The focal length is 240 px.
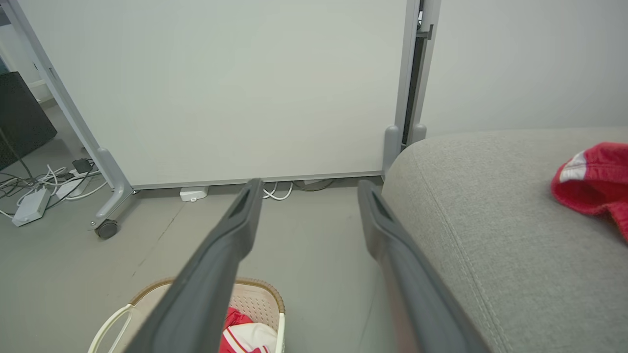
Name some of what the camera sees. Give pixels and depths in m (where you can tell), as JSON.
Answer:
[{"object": "shorts", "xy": [595, 184]}, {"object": "seat", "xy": [490, 205], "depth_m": 0.266}]

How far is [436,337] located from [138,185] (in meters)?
1.067

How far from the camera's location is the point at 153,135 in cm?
75.3

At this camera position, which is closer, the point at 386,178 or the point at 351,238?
the point at 386,178

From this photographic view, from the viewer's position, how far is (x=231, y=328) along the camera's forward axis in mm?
448

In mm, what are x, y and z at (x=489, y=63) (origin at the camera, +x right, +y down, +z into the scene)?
(460, -288, 596)

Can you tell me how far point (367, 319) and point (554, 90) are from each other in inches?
30.92

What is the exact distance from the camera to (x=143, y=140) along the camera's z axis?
2.512ft

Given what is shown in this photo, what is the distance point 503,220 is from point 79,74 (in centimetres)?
100.9

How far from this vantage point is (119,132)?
2.460 feet

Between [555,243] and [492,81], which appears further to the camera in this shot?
[492,81]

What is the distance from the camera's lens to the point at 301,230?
0.732m

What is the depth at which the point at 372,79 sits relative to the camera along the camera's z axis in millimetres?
634

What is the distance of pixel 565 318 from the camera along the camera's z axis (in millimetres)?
165

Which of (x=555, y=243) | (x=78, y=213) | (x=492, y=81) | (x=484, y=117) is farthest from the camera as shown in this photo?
(x=78, y=213)

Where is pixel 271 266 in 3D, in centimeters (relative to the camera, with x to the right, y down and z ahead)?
(-10.8, 24.5, 63.8)

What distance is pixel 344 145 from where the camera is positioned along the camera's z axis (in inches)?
29.66

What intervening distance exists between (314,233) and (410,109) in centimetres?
46.3
